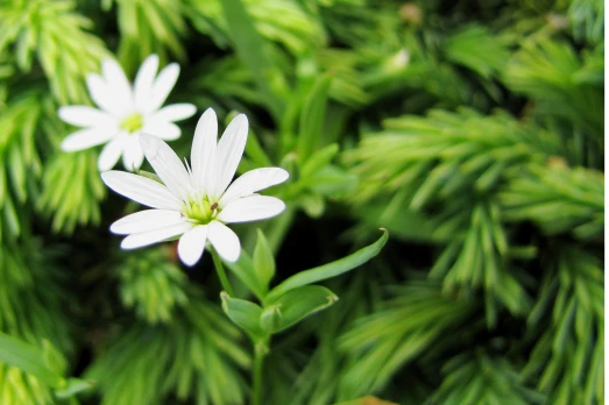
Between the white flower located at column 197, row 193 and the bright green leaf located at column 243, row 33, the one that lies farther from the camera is the bright green leaf.
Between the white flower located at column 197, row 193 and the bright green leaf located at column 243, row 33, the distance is 3.6cm.
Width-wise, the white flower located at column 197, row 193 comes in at 2.1cm.
